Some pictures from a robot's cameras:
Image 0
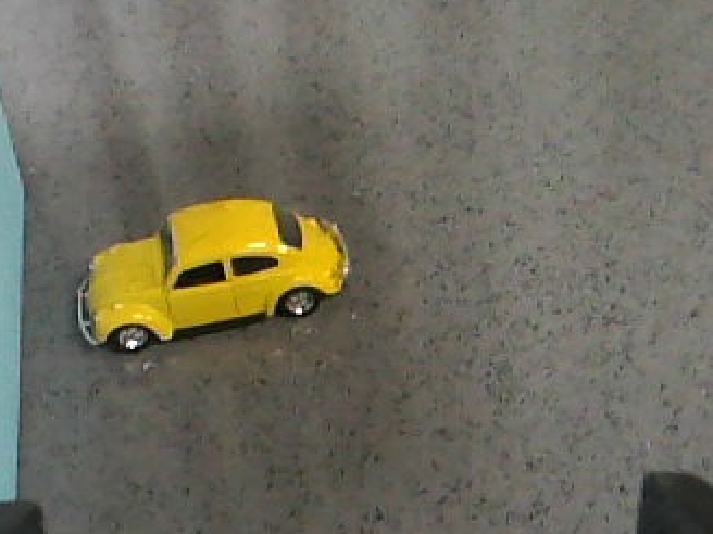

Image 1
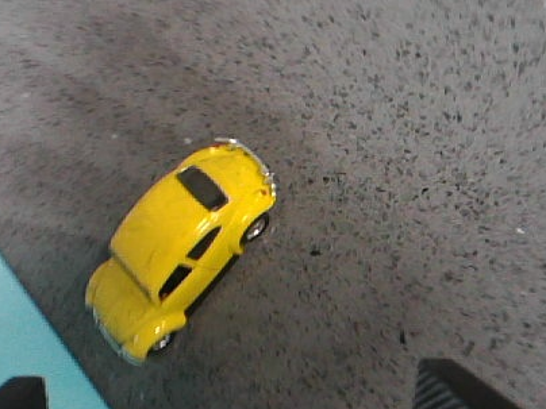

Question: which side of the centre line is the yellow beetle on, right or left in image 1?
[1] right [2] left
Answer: 2

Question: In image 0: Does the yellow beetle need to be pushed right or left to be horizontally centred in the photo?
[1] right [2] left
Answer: 1

